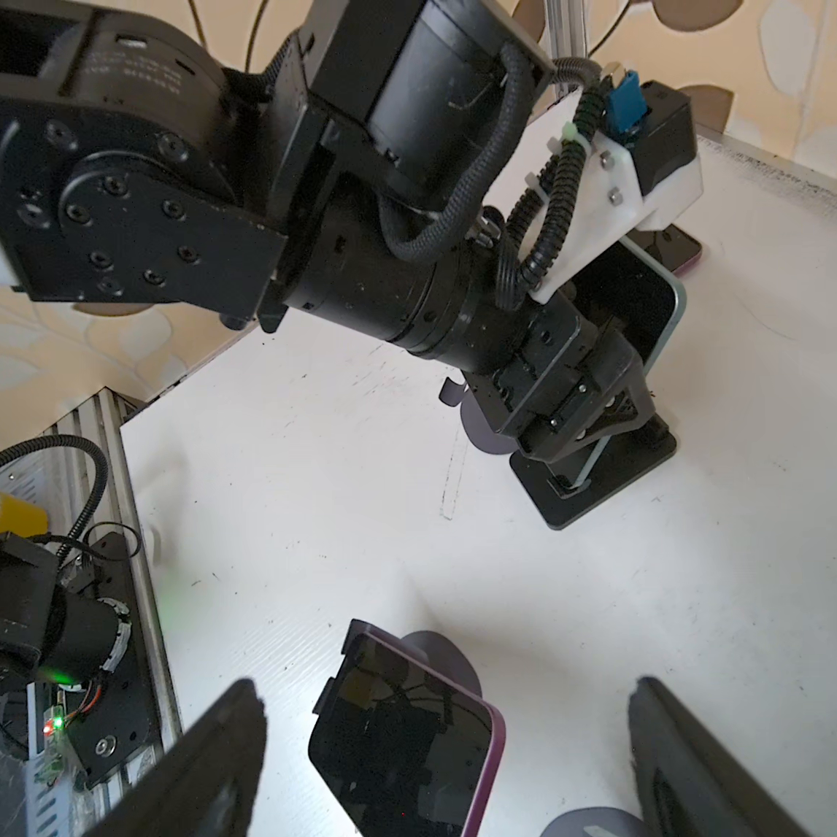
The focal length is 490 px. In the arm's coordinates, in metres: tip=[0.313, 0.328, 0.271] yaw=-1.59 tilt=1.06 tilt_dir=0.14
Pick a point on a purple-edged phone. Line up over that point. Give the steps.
Purple-edged phone: pixel (407, 740)
Going straight down, the gripper lands at: (558, 749)
Error right in the picture ~ -0.061 m
Error up in the picture ~ 0.001 m
Picture right, in the arm's axes = (cos(yaw), sin(yaw)) = (cos(-1.59), sin(-1.59)) = (-0.019, -1.000)
Picture up, in the arm's axes = (-sin(yaw), cos(yaw)) = (1.000, -0.019)
Move = error right * picture right + error up * picture up = -0.061 * (-0.019, -1.000) + 0.001 * (1.000, -0.019) = (0.002, 0.061) m
New position = tip + move = (0.313, 0.328) + (0.002, 0.061) = (0.315, 0.389) m
Length of the move = sqrt(0.002**2 + 0.061**2) = 0.061 m
Lined up before moving (within 0.02 m)? 0.061 >= 0.02, so no
